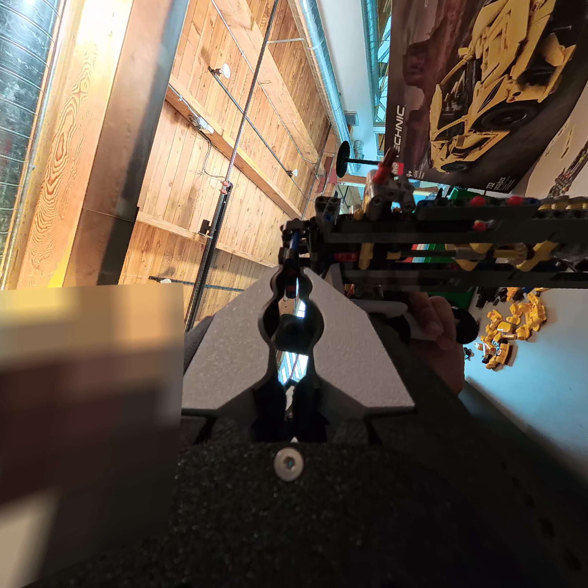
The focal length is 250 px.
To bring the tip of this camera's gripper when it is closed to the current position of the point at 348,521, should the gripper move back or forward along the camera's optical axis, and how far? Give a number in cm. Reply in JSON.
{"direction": "back", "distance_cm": 11.0}

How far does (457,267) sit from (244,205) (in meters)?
4.25

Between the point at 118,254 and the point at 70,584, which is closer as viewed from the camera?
the point at 70,584

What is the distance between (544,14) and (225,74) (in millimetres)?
3438

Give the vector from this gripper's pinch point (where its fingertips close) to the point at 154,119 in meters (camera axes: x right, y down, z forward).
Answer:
(-1.050, -1.302, 1.707)

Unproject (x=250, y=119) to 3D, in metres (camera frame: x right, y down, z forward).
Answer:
(-0.638, -2.566, 3.630)

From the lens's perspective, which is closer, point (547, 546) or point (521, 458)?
point (547, 546)

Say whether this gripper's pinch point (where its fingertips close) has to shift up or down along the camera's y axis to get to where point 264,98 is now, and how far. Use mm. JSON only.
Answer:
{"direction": "up", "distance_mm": 2973}

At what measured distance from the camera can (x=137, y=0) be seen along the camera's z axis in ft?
5.32

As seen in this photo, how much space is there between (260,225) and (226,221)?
958 millimetres

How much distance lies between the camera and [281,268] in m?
0.13

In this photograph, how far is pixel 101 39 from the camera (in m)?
1.53

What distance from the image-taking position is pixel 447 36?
0.33 meters

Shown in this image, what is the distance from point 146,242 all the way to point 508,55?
3.12 metres

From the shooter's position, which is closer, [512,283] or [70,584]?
[70,584]

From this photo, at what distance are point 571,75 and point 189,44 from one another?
3533 mm

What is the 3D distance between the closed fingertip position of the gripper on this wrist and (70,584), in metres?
0.13

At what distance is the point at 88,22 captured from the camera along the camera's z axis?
57.50 inches

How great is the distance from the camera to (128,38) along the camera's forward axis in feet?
5.37

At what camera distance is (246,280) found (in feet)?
15.47

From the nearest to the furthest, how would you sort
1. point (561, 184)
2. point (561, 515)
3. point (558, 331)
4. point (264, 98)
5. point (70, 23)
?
point (561, 515) → point (558, 331) → point (561, 184) → point (70, 23) → point (264, 98)

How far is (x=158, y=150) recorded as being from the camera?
2.58 m

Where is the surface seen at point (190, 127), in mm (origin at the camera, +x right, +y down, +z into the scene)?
(-1183, -1908, 2832)

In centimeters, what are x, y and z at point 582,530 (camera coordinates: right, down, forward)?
(15.6, 12.8, 13.3)

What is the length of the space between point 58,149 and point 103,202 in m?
0.34

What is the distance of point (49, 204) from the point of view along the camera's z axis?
5.028ft

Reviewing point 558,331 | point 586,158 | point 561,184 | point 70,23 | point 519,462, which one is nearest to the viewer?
point 519,462
